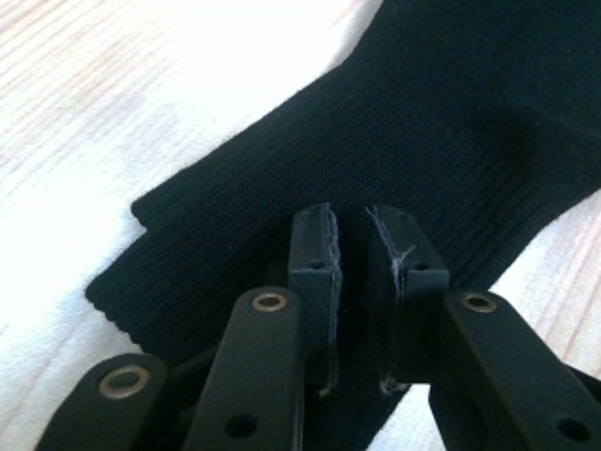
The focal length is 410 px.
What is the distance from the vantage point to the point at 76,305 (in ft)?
0.34

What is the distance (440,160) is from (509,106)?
0.102 ft

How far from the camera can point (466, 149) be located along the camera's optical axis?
0.12m

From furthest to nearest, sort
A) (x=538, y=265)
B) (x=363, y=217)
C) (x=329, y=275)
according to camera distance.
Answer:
(x=538, y=265) > (x=363, y=217) > (x=329, y=275)

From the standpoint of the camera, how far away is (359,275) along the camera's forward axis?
100 mm

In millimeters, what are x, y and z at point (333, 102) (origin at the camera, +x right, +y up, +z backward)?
(9, 34, -112)

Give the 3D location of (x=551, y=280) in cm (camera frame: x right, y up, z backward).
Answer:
(8.0, -1.8, -12.7)

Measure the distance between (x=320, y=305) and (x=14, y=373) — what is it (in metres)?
0.08

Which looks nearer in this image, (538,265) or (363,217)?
(363,217)

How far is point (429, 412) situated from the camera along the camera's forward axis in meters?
0.11

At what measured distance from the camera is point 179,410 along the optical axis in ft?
0.20

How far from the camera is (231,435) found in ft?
0.16

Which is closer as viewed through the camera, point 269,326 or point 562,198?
point 269,326

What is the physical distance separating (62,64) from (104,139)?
0.03 m

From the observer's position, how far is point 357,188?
10.6cm

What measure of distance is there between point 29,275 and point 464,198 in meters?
0.12

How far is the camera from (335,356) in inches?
3.15

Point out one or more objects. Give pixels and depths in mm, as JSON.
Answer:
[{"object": "sock", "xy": [440, 121], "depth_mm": 119}]
